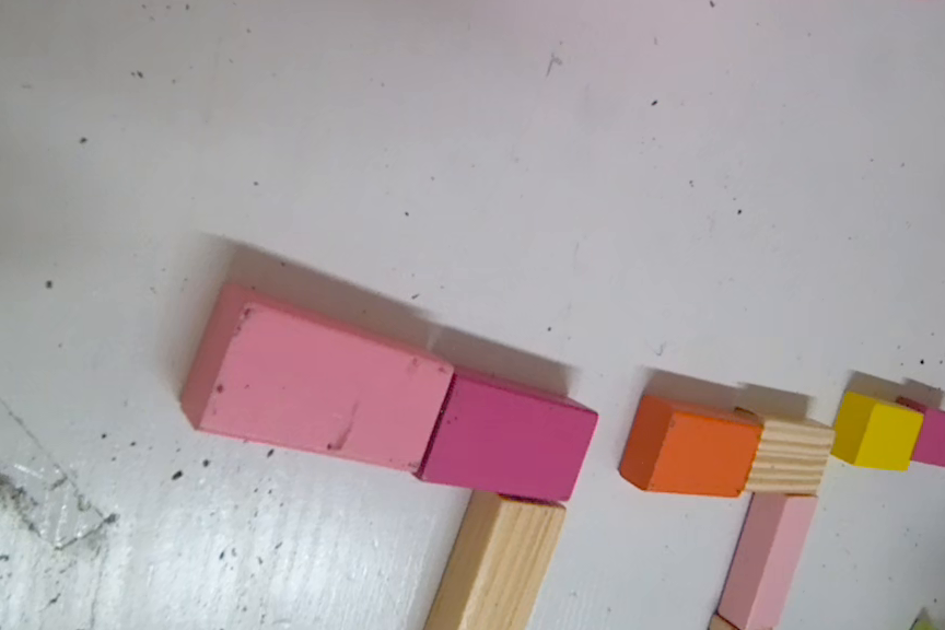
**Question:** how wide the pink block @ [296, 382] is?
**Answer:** 28mm

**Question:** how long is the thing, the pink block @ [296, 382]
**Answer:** 61mm

